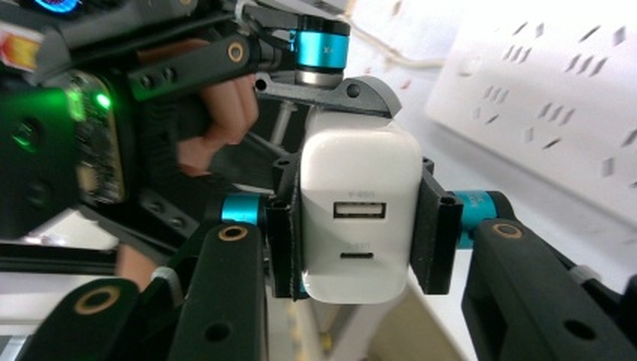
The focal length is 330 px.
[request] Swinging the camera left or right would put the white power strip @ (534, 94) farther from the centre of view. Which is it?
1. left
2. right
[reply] 1
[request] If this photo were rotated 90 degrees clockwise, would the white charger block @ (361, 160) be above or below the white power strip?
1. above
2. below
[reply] 1
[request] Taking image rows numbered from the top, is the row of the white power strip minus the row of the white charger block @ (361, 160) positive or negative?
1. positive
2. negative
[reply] 2
